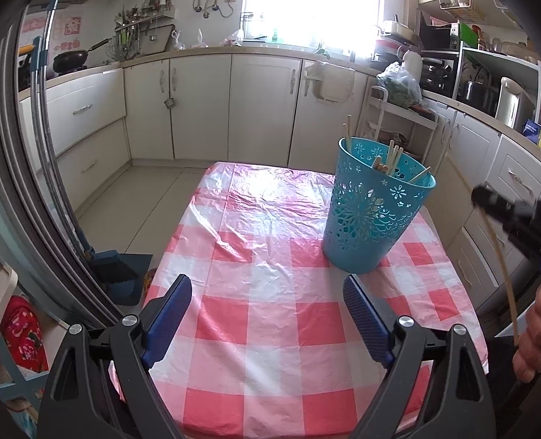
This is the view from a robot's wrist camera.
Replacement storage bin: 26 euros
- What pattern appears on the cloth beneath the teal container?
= The cloth has a checked pattern in pale red or pink and white.
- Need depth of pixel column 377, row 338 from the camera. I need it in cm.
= 7.1
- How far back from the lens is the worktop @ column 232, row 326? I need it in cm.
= 20.9
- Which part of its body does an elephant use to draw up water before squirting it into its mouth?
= An elephant uses its trunk to draw up water.
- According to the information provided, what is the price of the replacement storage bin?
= 26 euros
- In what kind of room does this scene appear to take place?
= The scene appears to take place in a kitchen.
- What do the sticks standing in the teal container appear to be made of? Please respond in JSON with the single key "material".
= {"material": "wood"}
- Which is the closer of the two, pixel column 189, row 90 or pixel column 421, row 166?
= pixel column 421, row 166
